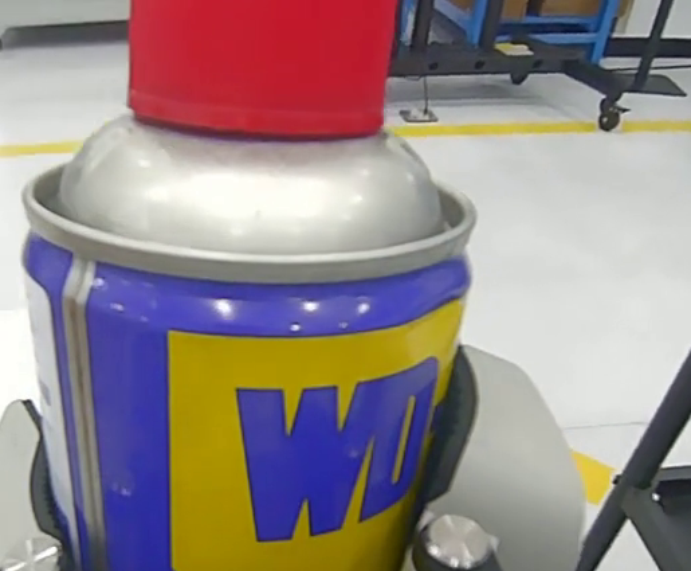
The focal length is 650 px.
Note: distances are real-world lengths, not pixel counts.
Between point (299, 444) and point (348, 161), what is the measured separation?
3.4cm

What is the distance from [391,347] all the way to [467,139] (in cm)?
240.2

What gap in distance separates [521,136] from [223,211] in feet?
8.20

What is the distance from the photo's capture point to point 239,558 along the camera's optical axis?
78mm

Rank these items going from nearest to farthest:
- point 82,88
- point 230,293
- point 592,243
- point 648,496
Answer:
point 230,293 → point 648,496 → point 592,243 → point 82,88

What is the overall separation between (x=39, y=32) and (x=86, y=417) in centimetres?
392.1

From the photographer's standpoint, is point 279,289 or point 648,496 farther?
point 648,496

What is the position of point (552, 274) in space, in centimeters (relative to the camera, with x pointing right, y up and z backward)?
(50.6, 2.1, -171.5)

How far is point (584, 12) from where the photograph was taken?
3077 millimetres

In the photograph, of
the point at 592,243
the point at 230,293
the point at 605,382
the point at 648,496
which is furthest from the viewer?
the point at 592,243

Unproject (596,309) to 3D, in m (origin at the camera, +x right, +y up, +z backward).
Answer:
(0.579, -0.061, -1.599)

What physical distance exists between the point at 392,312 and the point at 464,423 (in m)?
0.03

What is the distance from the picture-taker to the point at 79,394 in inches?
2.92

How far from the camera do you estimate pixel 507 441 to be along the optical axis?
0.305ft

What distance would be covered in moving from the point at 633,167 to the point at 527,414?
2401 mm

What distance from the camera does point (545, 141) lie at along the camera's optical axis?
241.1 cm

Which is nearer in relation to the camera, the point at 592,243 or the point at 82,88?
the point at 592,243

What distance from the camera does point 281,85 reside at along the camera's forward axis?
0.08 metres

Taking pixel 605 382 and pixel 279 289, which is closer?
pixel 279 289

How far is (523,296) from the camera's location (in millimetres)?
1629

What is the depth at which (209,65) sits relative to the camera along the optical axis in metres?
0.07

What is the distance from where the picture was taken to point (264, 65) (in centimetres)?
7.5

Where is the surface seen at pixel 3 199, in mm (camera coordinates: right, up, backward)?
(-1075, 276, -1935)
